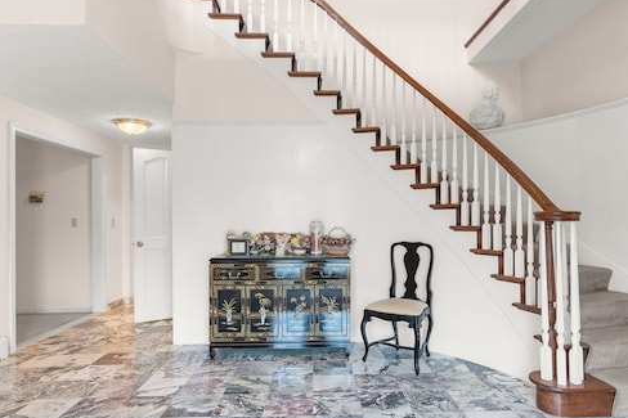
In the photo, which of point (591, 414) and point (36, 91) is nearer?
point (591, 414)

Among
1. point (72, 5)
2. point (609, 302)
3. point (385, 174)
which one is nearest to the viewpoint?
point (72, 5)

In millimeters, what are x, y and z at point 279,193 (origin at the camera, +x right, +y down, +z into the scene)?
(-347, -158, 4204)

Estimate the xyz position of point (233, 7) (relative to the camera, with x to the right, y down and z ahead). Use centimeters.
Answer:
(-86, -216, 438)

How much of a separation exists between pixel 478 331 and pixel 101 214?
15.8ft

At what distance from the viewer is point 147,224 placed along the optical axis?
5.05 m

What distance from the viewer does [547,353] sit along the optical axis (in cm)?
265

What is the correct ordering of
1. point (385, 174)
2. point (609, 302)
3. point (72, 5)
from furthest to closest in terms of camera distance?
1. point (385, 174)
2. point (609, 302)
3. point (72, 5)

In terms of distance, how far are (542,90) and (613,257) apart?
2.23 m

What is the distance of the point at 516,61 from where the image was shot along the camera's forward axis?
5174mm

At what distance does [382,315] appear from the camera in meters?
3.48

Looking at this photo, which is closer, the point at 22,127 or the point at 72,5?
the point at 72,5

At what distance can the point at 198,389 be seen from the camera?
3106 millimetres

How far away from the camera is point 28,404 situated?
114 inches

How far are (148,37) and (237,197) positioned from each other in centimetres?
163

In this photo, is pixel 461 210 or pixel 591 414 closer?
pixel 591 414

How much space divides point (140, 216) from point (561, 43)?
523 centimetres

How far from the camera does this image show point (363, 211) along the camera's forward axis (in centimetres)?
413

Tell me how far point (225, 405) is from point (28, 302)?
4.25 metres

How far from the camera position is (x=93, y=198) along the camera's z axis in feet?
18.3

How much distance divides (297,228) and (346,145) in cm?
98

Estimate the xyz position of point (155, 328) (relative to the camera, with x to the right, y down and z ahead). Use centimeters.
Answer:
(-182, 138, 476)

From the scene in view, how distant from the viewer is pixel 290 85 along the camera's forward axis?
414cm
